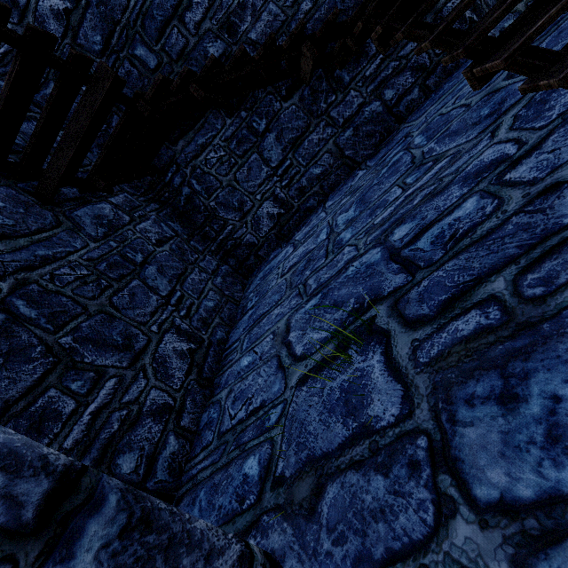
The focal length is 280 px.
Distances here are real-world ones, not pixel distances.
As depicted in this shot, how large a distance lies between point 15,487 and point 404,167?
4.54 metres

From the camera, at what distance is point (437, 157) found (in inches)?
130

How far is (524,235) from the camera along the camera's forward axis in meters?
1.69

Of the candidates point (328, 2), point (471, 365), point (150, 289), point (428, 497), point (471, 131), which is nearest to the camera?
point (428, 497)

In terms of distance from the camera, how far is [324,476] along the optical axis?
1645 mm

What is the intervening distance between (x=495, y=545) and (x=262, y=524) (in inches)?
51.7

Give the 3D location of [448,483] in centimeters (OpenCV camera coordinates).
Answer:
(68, 82, 117)

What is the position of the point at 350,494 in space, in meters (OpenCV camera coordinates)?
(0.34, 1.08, 1.46)

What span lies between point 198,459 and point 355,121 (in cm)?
608

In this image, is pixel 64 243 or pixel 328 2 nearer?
pixel 64 243

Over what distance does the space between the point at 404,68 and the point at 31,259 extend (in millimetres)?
6522

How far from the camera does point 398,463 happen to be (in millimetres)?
1372

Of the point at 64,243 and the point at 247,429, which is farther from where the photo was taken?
the point at 64,243

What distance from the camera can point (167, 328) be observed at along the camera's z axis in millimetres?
4078

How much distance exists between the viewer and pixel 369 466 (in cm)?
148

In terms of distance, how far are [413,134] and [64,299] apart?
214 inches

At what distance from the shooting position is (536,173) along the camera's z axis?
1.94m

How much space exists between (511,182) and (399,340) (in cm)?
144

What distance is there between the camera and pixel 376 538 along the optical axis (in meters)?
1.24

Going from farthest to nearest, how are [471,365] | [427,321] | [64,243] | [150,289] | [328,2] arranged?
[328,2], [150,289], [64,243], [427,321], [471,365]

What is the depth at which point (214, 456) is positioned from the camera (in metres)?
2.71

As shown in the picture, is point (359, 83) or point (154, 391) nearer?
point (154, 391)

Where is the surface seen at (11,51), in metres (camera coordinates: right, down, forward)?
(-5.02, -4.30, 5.24)
